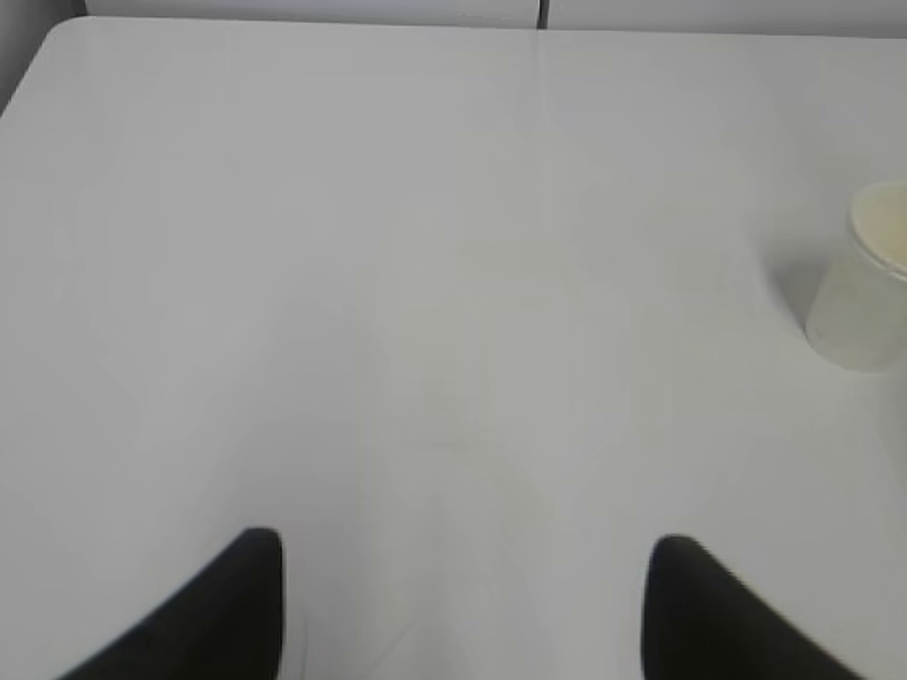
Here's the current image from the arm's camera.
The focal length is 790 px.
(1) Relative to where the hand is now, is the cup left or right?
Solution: right
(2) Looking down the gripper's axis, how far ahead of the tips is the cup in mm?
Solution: 275
